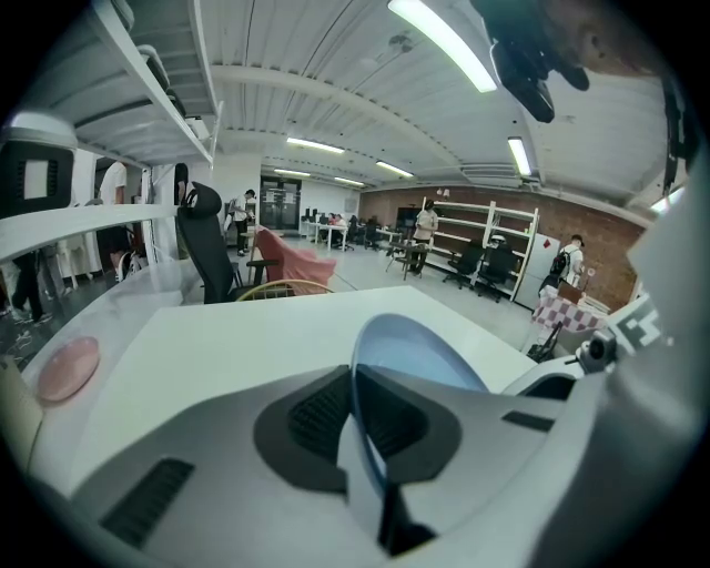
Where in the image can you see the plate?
[416,350]

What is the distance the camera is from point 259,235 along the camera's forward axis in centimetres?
124.9

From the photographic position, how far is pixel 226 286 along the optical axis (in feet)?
2.851

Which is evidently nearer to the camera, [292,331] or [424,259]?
[292,331]

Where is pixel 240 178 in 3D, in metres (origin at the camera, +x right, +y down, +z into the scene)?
(-3.003, -2.864, 3.525)

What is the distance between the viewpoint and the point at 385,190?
5.472 m

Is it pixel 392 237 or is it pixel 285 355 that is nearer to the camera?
pixel 285 355

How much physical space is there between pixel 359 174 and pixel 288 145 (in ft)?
8.690

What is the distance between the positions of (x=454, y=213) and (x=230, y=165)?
6089 millimetres

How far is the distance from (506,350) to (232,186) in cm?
551.6

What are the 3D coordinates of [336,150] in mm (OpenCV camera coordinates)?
(-347, -2760, 2881)

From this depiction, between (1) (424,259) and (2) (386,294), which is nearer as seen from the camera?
(2) (386,294)

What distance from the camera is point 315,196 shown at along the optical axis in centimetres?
523.3

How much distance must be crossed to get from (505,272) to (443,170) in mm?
3020

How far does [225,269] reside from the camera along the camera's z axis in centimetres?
88.4

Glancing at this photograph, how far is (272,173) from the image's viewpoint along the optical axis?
4.561 meters

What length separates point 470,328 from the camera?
0.400 metres

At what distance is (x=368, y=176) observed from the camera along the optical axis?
17.536 feet
